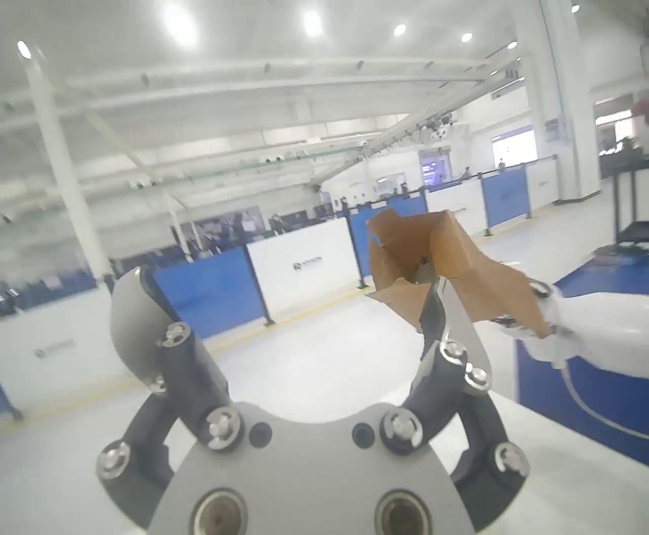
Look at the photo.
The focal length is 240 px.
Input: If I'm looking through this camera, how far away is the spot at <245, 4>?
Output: Around 279.9cm.
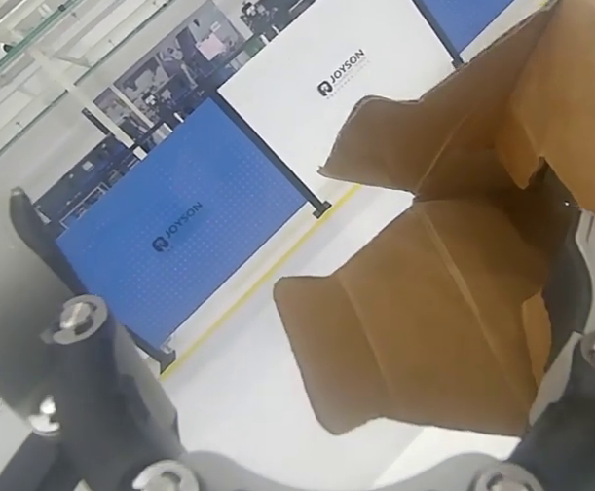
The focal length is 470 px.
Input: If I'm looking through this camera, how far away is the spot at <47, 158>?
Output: Around 475.0cm.
